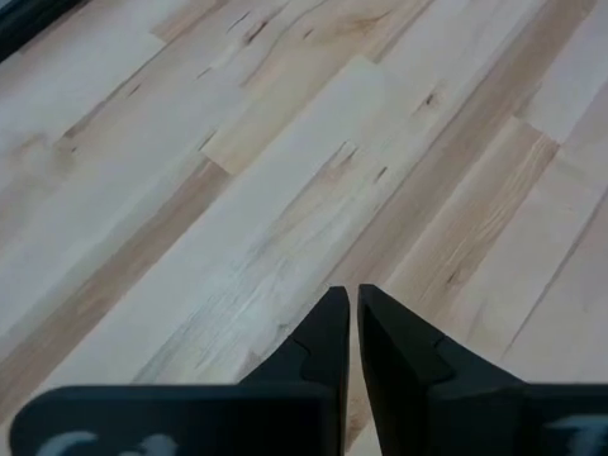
Is pixel <276, 328> nearer the camera than pixel <217, 166>, or is it the reverse?
Options: pixel <276, 328> | pixel <217, 166>
Answer: pixel <276, 328>
Find the distance between pixel <13, 185> and the camera.
Options: 20.2 inches | 12.3 inches
Answer: 12.3 inches
Is the separation between pixel <547, 234> and the camera under 6 inches?
Options: No | Yes
Answer: No
how far pixel <217, 166> from pixel <407, 255>
Options: 48.3 inches | 12.1 inches | 6.1 inches | 24.2 inches
Answer: 6.1 inches
What is the depth separation between pixel <243, 390> and pixel <284, 191>, the farther of the two?
Options: 23.2 inches | 10.5 inches | 50.8 inches | 4.8 inches
Answer: 10.5 inches
What distance separates pixel <407, 255> from the camera?
Options: 5.2 inches | 11.2 inches | 24.3 inches | 52.8 inches
Answer: 11.2 inches
